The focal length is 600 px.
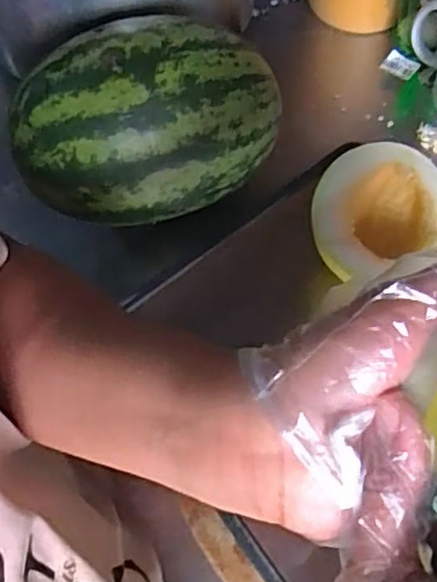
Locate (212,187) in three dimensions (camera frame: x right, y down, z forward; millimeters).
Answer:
(-4, -72, 407)

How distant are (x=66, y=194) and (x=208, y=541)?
222 mm

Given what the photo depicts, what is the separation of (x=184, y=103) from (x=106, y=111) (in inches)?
1.86

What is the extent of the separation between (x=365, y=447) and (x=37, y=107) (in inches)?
11.36

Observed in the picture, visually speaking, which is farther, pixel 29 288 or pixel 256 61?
pixel 256 61

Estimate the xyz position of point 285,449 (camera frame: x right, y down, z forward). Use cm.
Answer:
(2.1, 4.7, 19.4)

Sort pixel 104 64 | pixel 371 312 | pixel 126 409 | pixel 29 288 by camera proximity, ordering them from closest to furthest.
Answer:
pixel 371 312, pixel 126 409, pixel 29 288, pixel 104 64

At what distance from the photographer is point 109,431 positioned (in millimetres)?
245

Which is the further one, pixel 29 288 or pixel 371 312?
pixel 29 288

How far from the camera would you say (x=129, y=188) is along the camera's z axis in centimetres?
39.0

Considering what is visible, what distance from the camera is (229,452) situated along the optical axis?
204 mm

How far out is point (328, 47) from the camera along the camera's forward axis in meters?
0.550

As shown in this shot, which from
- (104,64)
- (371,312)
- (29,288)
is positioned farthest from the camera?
(104,64)

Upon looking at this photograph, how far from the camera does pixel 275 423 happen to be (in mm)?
194

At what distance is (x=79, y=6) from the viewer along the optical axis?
0.414 m

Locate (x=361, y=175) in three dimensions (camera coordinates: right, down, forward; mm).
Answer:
(93, -76, 381)

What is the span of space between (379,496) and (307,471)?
0.022 meters

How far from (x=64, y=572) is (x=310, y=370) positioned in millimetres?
158

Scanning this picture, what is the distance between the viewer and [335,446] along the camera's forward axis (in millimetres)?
187

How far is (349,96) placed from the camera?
0.522 meters

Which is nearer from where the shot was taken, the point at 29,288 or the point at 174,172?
the point at 29,288

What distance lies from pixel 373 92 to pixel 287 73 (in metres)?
0.090

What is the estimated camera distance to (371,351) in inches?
7.41
